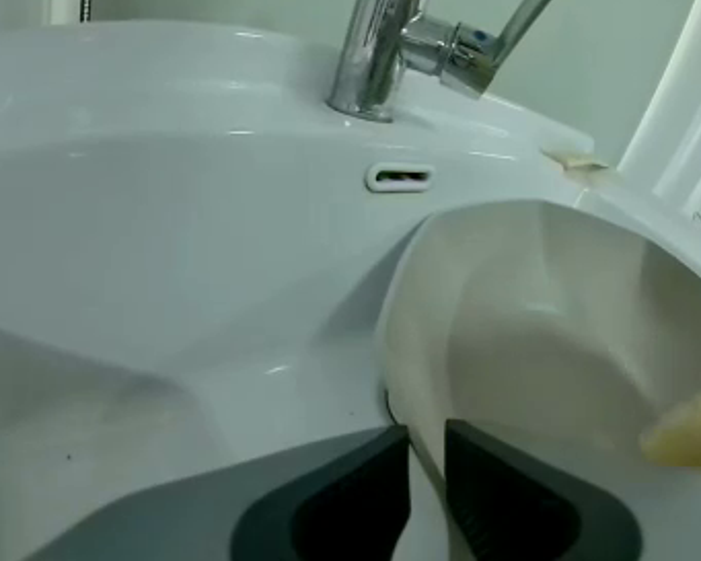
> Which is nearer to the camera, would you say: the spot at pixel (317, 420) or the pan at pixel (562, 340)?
The spot at pixel (317, 420)
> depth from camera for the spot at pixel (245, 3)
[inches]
10.4in
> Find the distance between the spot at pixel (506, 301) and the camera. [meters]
0.249m
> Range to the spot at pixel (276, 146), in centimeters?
14.4cm
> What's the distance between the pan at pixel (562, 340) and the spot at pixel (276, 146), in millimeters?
267mm
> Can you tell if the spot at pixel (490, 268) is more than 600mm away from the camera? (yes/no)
No
